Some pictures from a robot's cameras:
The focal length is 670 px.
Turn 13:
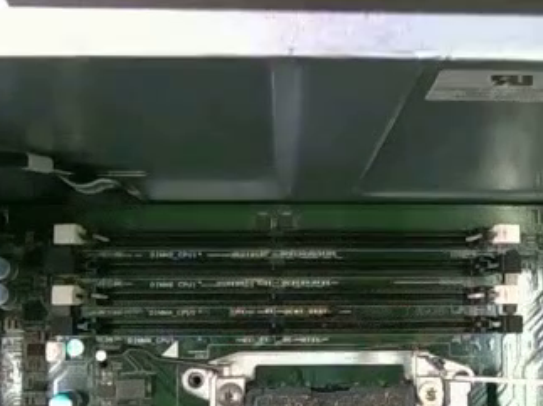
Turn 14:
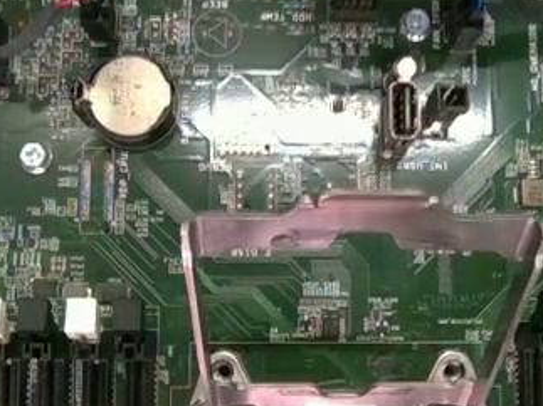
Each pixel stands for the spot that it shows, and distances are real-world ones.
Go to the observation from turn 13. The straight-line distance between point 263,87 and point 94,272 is 119 mm.
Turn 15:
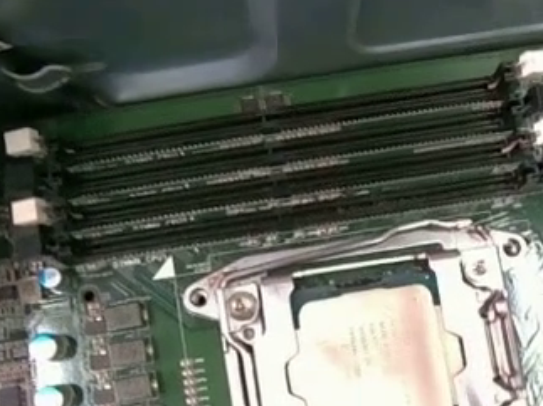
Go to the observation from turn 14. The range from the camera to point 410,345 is 159 mm.
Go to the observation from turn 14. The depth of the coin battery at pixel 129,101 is 166 mm.
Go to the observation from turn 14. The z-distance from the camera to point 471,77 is 173 mm.
